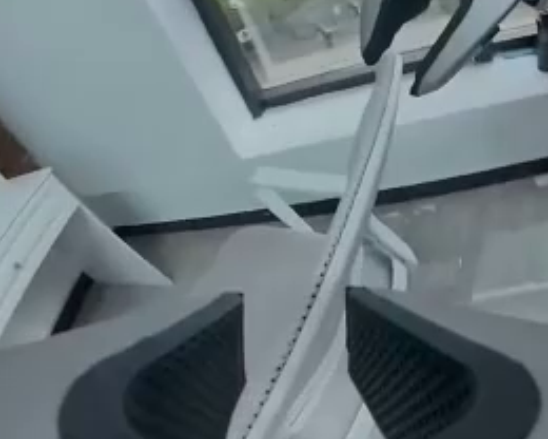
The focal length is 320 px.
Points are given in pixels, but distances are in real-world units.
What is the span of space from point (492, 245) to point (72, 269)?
191.5cm

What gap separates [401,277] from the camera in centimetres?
67.0

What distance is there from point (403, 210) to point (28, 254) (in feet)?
4.196

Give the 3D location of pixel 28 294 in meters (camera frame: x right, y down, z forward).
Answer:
(-1.161, 0.421, 1.362)

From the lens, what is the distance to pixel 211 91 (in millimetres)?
989

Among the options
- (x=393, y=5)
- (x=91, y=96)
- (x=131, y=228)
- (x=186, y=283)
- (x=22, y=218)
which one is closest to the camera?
(x=393, y=5)

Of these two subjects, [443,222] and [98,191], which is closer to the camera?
[443,222]

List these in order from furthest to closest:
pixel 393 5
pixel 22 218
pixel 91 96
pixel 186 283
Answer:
pixel 186 283
pixel 91 96
pixel 22 218
pixel 393 5

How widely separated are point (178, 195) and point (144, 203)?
242mm

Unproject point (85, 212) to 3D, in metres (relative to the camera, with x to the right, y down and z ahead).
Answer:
(-0.671, 0.001, 1.064)

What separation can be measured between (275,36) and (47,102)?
99.2 cm

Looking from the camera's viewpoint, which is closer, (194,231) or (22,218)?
(22,218)

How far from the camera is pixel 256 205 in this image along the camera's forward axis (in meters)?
1.375

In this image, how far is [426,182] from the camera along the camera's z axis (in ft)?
3.641

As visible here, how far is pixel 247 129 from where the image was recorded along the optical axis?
1197 millimetres

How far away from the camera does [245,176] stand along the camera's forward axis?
1.224m

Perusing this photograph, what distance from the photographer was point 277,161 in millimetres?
1127

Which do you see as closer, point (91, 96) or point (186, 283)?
point (91, 96)

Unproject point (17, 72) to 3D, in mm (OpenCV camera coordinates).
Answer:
(-1044, -515, 981)

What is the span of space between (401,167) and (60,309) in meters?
1.728

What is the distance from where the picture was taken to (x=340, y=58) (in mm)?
1136

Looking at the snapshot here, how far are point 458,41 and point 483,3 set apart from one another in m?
0.030

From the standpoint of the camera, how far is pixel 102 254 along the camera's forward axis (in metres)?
1.382
